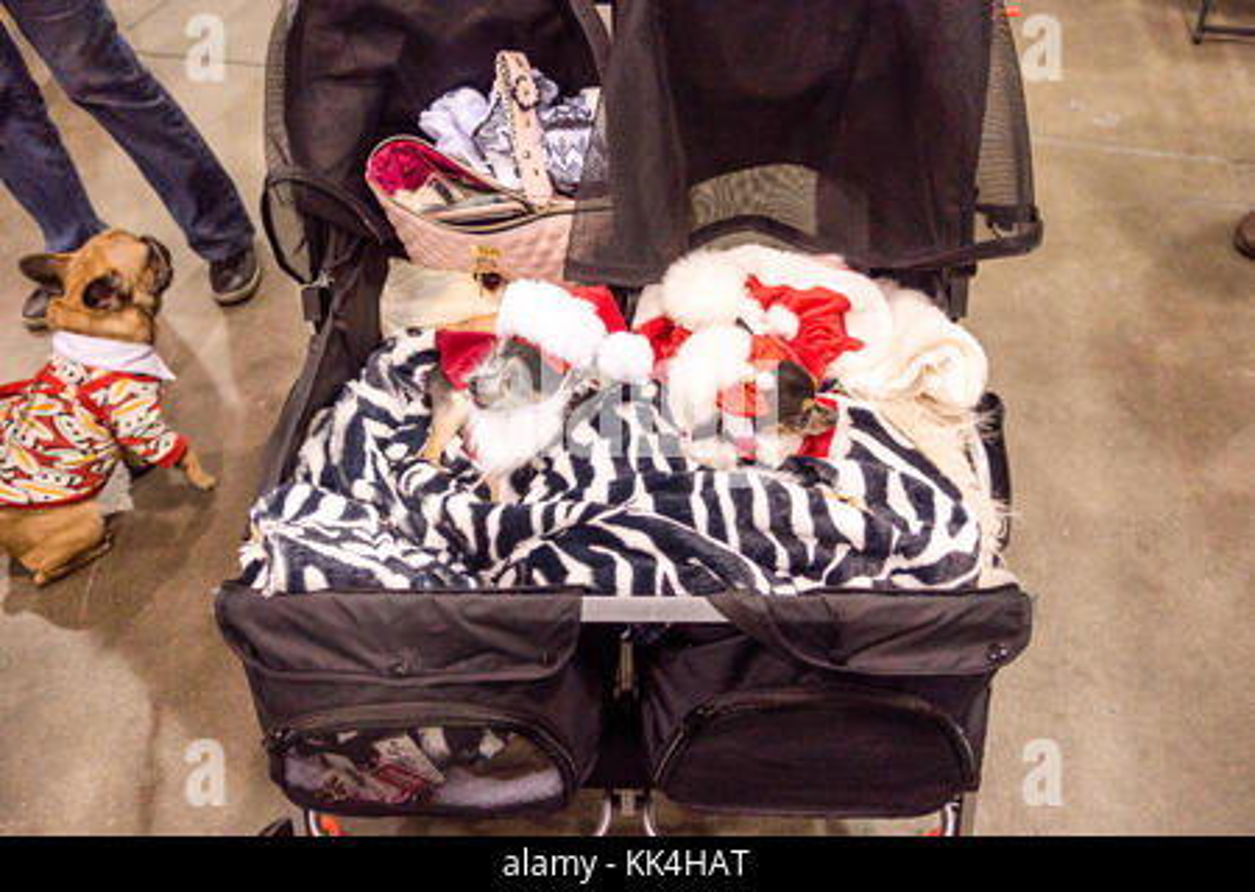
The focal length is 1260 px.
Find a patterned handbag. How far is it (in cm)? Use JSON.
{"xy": [495, 210], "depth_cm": 140.0}
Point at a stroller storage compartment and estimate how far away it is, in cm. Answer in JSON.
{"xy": [422, 698], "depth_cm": 106.5}
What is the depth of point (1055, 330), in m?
1.88
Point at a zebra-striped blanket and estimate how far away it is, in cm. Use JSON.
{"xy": [598, 505], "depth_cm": 116.5}
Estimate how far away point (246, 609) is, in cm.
104.6
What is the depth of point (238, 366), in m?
1.89
